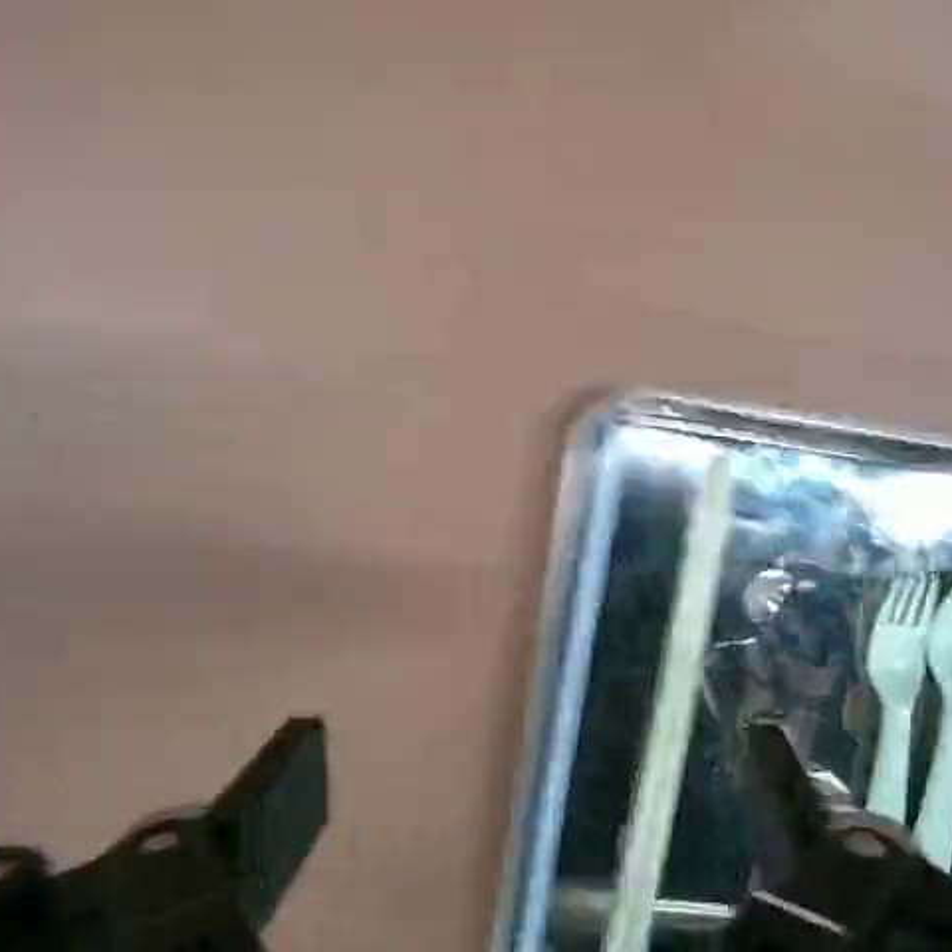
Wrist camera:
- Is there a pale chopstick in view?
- yes
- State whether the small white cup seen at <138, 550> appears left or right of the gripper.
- I can't tell, because I don't see any small white cup.
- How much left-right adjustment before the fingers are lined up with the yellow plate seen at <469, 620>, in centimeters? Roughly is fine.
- I don't see any yellow plate in this image.
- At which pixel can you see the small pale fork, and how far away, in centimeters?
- <895, 665>, 33 centimeters
